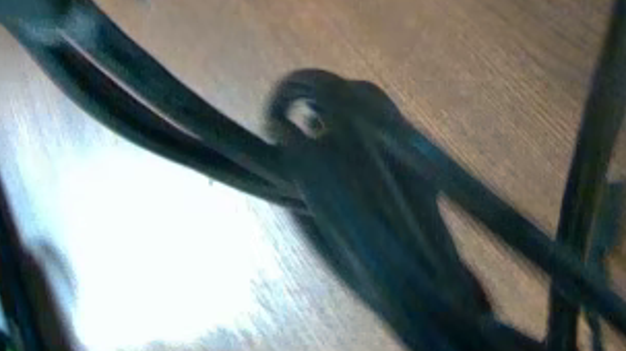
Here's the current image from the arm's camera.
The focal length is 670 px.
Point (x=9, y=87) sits 55.5 centimeters from the camera.
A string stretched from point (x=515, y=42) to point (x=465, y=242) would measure 10.5 centimeters.
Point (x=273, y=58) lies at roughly 41.3 centimeters from the camera.
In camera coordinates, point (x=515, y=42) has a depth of 33.0 centimeters.
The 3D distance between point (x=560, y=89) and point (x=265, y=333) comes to 18.9 centimeters.
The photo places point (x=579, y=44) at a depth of 31.1 centimeters.
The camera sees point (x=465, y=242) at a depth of 30.4 centimeters.
